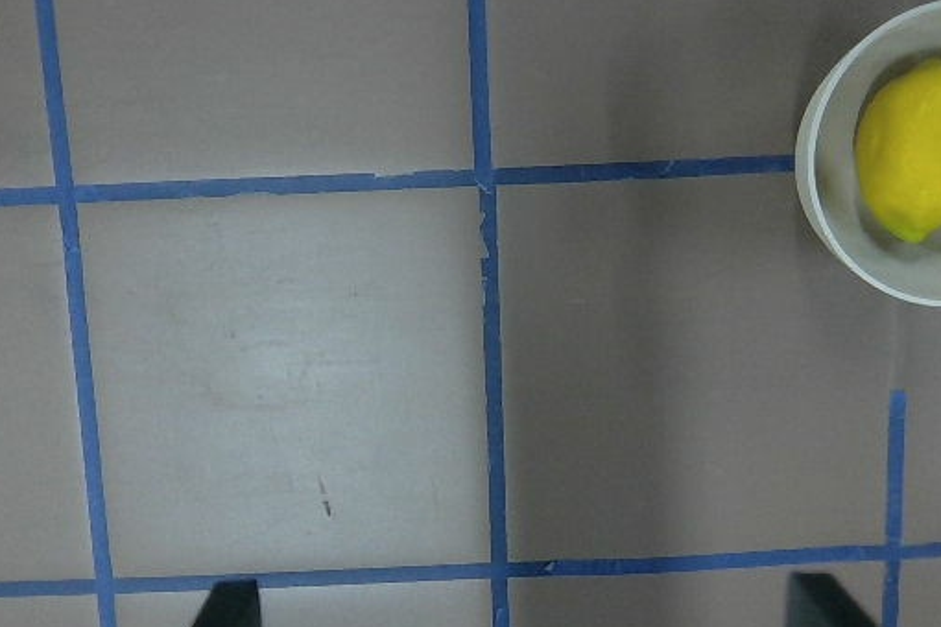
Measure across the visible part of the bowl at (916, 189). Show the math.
True size ≈ 14.6 cm
Opposite edges: (916, 8), (916, 303)
Size in the image = 303 - 8 = 295 px
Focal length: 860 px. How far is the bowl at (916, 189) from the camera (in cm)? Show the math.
Distance from the camera = focal length * true size / size in the image = 860 * 14.6 / 295 = 42.6 cm
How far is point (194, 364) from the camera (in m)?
0.50
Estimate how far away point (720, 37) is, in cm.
47.7
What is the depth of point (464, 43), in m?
0.48
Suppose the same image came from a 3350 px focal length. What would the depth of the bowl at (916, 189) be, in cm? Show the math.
Distance from the camera = focal length * true size / size in the image = 3350 * 14.6 / 295 = 165.8 cm
